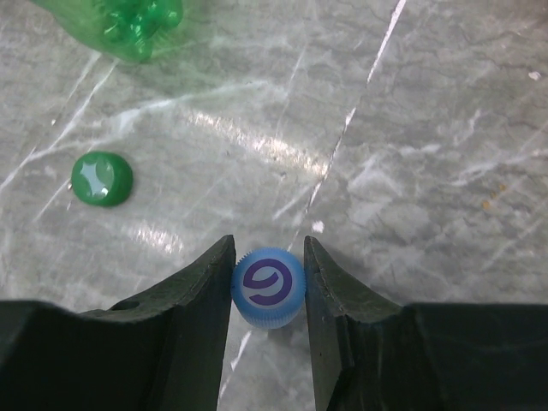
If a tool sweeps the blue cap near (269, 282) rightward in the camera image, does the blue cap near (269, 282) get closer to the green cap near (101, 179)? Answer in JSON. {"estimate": "no"}
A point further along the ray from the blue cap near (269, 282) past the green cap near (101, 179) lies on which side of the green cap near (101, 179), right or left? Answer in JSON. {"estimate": "left"}
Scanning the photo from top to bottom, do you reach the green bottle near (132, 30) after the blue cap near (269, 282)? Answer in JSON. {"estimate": "no"}
